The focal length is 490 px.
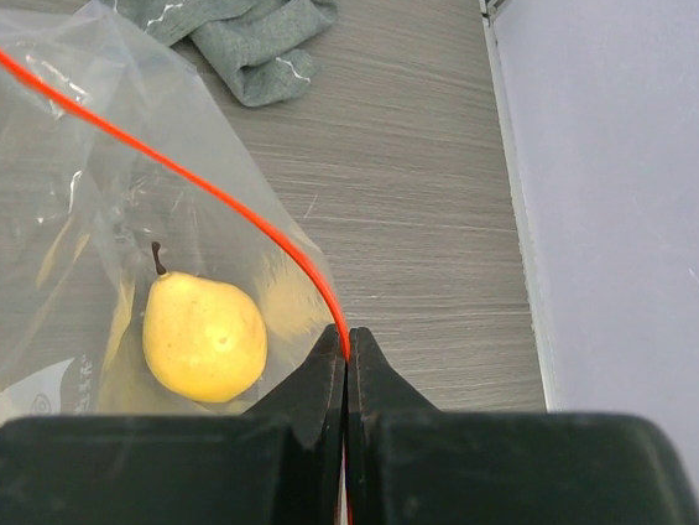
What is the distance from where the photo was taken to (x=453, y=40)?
0.57m

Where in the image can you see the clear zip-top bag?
(76, 198)

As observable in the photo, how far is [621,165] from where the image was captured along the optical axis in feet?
1.58

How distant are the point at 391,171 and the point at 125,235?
0.25 m

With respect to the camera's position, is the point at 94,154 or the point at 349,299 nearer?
the point at 94,154

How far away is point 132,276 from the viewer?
0.35m

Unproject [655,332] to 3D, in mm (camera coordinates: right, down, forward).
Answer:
(284, 65, 443)

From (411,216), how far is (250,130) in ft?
0.55

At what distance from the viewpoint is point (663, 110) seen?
446 millimetres

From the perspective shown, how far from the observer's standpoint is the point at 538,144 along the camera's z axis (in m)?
0.58

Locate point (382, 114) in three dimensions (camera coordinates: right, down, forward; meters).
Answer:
(0.034, -0.148, 0.492)

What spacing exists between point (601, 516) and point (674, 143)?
1.666 ft

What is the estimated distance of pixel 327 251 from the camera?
1.391 feet

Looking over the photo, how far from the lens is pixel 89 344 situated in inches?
12.94

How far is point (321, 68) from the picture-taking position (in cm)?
47.6

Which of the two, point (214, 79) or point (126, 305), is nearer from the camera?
point (126, 305)

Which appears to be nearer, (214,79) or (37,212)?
(37,212)

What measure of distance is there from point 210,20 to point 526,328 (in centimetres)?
40.6
